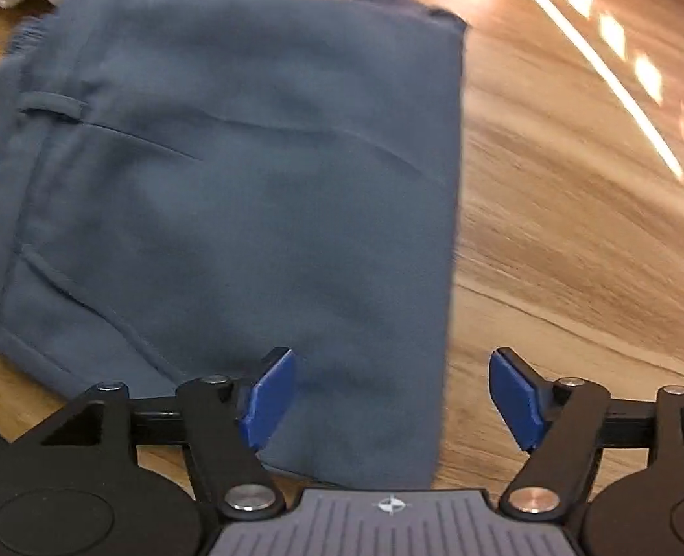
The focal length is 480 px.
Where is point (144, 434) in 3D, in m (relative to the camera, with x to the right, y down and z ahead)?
(-0.037, 0.029, 0.082)

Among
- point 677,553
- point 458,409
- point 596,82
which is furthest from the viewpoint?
point 596,82

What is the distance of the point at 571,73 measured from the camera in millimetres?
298

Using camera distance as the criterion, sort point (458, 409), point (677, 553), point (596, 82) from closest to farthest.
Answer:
point (677, 553) → point (458, 409) → point (596, 82)

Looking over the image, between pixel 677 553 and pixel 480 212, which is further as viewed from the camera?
pixel 480 212

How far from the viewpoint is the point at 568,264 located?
254 mm

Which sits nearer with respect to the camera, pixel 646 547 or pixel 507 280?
pixel 646 547

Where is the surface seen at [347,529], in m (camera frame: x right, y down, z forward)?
(0.000, 0.030, 0.053)

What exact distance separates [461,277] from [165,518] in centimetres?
22.3

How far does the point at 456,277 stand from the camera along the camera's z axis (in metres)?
0.26

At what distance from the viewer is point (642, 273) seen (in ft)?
0.82

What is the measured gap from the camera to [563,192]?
269mm

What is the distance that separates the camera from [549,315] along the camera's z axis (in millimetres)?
247

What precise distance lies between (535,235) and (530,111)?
9.1cm

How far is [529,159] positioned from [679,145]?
0.421 feet

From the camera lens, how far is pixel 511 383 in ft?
0.34

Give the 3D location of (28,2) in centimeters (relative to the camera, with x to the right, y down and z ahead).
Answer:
(-34.6, -28.0, 37.6)

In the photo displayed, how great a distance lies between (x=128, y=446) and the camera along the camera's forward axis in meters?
0.07

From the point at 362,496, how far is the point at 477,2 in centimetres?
37.6

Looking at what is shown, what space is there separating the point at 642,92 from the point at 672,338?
7.38 inches

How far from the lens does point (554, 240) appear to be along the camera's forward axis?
10.20 inches

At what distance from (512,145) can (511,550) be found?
275mm
